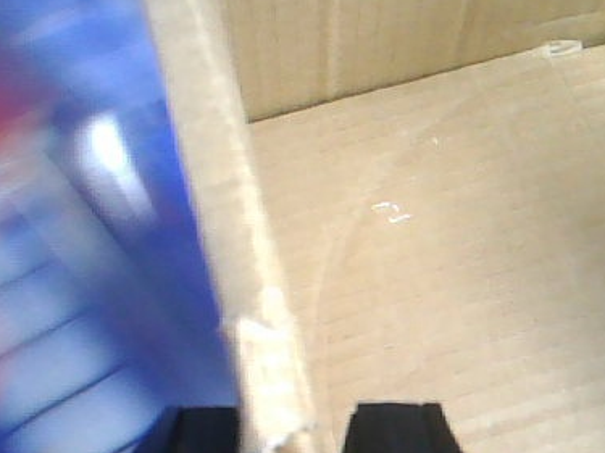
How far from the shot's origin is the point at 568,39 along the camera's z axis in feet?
1.132

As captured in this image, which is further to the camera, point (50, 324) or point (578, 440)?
point (50, 324)

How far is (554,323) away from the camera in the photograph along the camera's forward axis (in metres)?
0.295

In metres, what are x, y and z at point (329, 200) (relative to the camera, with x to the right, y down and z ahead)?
(0.011, -0.010, 0.315)

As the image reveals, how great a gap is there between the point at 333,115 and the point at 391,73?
29 millimetres

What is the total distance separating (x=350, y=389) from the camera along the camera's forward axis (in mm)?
281

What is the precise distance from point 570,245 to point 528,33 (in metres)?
0.092

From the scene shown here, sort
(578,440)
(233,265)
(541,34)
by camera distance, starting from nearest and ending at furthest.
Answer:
(233,265)
(578,440)
(541,34)

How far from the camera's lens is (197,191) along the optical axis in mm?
116

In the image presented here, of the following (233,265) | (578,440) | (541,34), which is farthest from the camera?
(541,34)

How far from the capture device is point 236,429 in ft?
0.337

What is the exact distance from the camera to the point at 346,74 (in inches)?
12.75

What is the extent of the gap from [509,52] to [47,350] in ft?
0.801

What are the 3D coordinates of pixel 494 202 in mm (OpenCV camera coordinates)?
(76, -10, 316)

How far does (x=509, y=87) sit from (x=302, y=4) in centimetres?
11.0

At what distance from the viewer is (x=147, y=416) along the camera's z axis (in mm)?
338

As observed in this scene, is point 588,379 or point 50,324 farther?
point 50,324

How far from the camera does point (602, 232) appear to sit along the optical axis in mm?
312

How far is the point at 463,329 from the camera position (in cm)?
29.3

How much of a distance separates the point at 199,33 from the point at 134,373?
253mm

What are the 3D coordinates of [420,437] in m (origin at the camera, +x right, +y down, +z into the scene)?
(0.014, 0.026, 0.098)

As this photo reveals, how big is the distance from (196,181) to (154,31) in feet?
0.091
